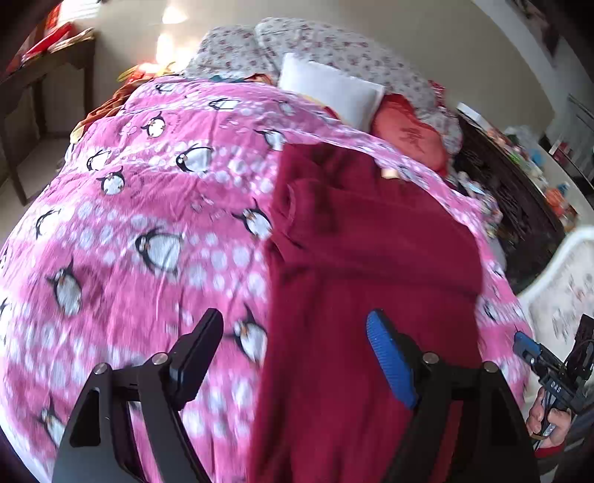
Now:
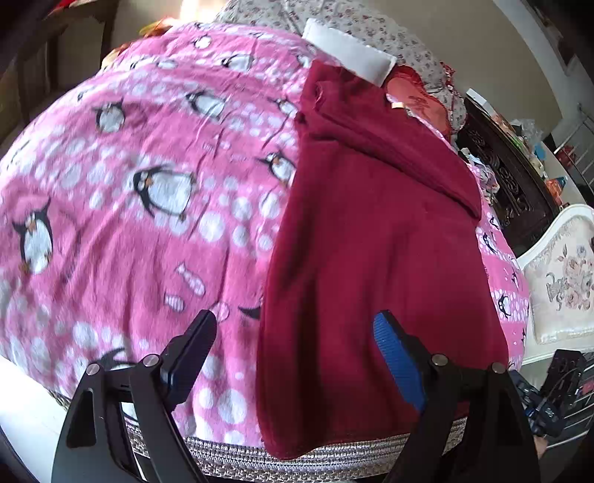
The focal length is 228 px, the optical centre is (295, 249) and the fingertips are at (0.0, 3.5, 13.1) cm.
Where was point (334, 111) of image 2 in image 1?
[309, 235]
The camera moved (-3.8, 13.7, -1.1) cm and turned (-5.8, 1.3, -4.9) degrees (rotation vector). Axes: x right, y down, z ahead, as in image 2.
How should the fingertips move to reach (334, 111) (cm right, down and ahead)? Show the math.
In image 1: (309, 235)
Lens distortion: too large to triangulate
Depth by eye ≈ 24.8 cm
Right of the camera ≈ 4.9 cm
Down from the camera ≈ -17.4 cm
From the fingertips = (right, down, depth) − fingertips = (4.9, -17.4, 24.8) − (0.0, 3.5, 13.1) = (4.9, -20.9, 11.7) cm
Between the fingers? no
